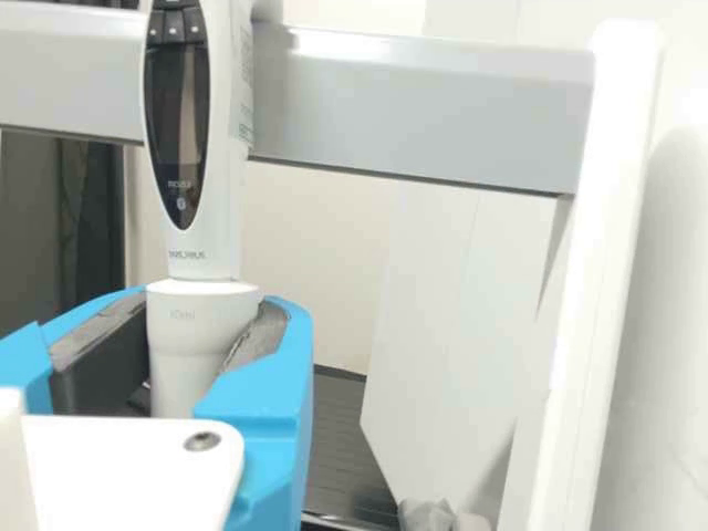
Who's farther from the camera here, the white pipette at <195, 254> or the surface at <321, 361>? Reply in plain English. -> That would be the surface at <321, 361>.
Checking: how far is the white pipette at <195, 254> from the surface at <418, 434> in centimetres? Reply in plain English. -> Looks like 31.5 centimetres.
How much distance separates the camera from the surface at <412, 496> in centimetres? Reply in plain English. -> 38.7 centimetres from the camera.
